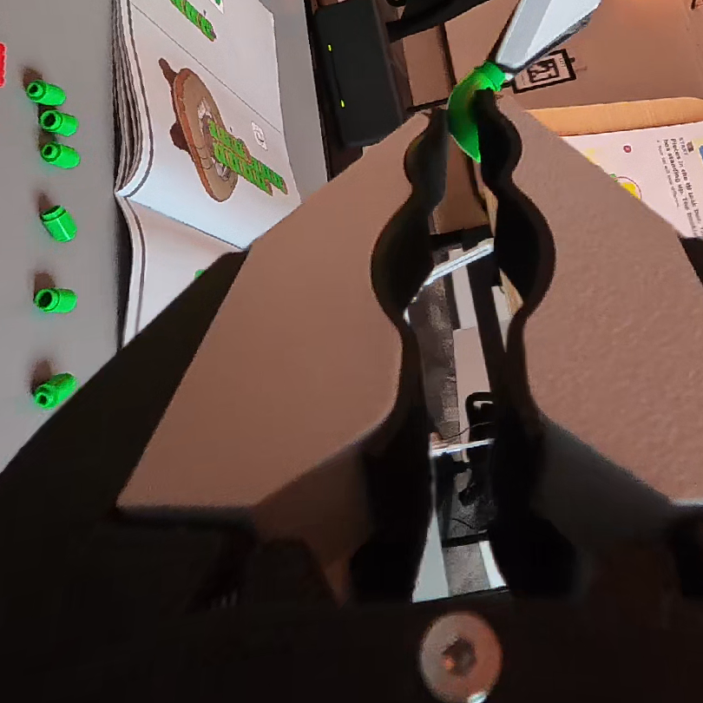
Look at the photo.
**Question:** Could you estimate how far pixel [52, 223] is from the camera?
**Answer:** 25.1 cm or so.

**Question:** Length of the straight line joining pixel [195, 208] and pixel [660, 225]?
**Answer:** Looks like 27.5 cm.

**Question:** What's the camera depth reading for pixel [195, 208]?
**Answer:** Somewhere near 33.6 cm.

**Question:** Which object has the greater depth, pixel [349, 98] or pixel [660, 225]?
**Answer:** Pixel [349, 98] lies farther out.

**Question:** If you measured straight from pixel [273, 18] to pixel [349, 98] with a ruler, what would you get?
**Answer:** Close to 11.2 cm.

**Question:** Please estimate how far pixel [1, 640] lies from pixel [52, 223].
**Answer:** 20.7 cm

